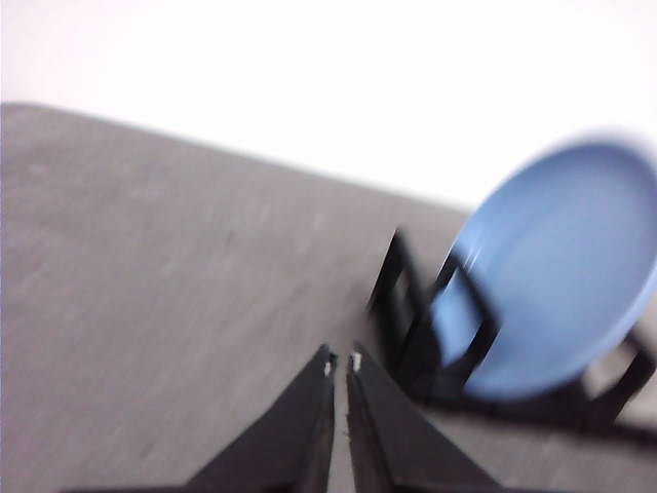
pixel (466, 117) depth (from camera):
0.71 meters.
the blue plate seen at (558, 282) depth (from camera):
0.34 meters.
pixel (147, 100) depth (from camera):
0.67 meters.
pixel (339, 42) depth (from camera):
0.65 meters.
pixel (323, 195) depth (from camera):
0.64 meters.
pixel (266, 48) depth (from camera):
0.65 meters.
